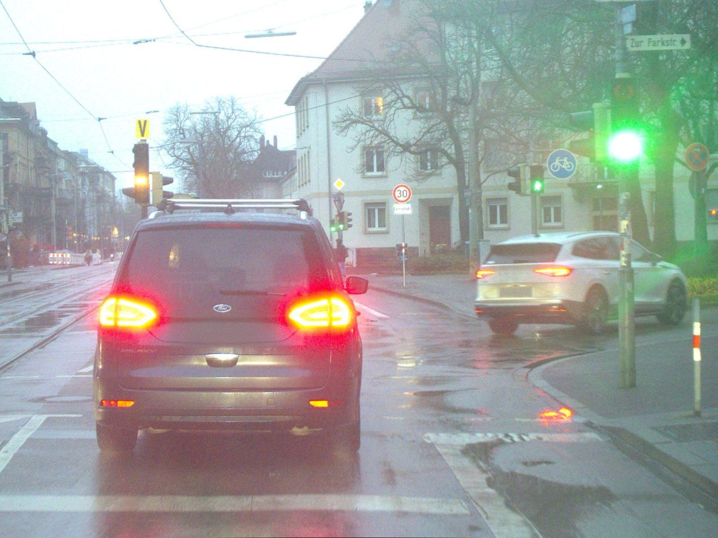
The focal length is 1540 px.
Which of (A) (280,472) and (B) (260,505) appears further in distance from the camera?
(A) (280,472)

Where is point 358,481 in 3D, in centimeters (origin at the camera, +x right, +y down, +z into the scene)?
(0, 133, 972)

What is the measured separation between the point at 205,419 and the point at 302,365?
0.70 meters

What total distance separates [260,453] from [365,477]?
0.69 m

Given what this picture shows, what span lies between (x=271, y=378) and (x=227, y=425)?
0.40 meters

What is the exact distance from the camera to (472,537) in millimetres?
8133

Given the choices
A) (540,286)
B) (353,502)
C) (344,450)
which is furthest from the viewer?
(540,286)

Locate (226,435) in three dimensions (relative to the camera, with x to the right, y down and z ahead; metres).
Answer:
(-0.83, 1.04, 9.64)

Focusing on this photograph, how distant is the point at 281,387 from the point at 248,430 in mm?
333

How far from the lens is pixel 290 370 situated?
963 centimetres

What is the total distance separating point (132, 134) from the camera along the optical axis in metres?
27.9

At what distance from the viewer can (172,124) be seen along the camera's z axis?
2804 cm

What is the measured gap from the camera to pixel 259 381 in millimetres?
9655

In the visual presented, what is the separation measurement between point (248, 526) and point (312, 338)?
4.01 ft

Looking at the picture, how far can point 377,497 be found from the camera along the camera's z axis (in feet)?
31.4

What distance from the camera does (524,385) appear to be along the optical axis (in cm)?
1631

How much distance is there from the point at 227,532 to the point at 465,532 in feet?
5.81

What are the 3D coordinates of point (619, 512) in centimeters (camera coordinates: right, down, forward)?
(150, 139, 888)

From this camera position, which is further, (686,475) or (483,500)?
(686,475)

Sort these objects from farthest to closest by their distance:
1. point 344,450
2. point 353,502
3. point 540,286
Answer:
point 540,286
point 344,450
point 353,502

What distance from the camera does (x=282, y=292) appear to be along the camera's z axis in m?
9.71

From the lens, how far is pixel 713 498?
956 centimetres

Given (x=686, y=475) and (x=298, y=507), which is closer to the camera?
(x=298, y=507)
